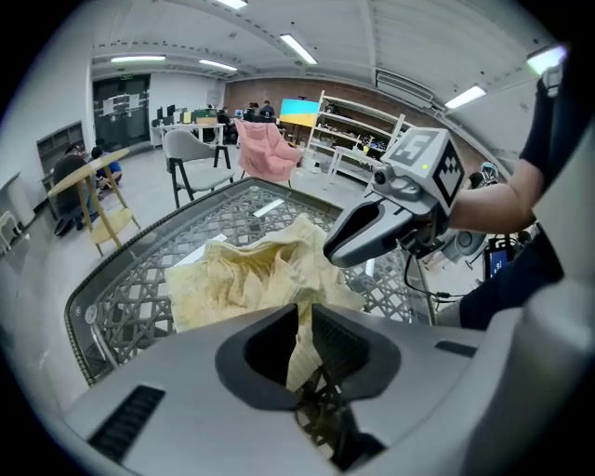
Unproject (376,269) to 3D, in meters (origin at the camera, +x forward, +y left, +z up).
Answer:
(0.299, -0.178, -0.072)

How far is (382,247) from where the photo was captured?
13.7 centimetres

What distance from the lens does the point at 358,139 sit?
2861 mm

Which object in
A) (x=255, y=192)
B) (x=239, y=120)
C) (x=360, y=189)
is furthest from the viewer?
(x=360, y=189)

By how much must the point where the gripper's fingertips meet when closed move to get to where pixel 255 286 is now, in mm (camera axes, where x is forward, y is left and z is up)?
(67, 67, -11)

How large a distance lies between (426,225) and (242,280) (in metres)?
0.239

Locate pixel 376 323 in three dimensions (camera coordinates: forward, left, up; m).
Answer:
(0.063, -0.040, -0.045)

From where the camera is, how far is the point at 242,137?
1320 mm

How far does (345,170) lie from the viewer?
344.9 centimetres

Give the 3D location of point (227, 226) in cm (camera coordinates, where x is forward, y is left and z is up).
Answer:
(28.8, 16.0, 2.6)

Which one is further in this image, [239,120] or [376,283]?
[239,120]

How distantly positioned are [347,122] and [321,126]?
694mm

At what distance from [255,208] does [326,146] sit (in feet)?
12.735

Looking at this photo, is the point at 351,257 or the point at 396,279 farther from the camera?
the point at 396,279

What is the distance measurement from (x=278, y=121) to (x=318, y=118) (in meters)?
1.323

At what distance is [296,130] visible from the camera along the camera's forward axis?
369.2cm

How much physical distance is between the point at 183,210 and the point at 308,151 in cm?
399.5

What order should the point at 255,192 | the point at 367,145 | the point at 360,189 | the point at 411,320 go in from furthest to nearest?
the point at 360,189, the point at 367,145, the point at 255,192, the point at 411,320

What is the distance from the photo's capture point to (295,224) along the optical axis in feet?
0.824

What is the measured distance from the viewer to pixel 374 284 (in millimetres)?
267

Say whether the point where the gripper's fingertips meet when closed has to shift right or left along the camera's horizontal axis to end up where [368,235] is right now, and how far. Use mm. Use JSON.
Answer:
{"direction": "right", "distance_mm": 64}

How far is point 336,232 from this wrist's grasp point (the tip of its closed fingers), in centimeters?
10.3

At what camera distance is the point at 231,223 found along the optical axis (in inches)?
11.73

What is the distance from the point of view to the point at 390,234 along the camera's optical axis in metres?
0.128

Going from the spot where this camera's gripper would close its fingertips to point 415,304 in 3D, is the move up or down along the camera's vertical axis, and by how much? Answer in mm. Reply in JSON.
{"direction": "down", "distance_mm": 90}

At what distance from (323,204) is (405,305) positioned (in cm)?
35.6

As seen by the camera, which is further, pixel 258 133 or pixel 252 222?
pixel 258 133
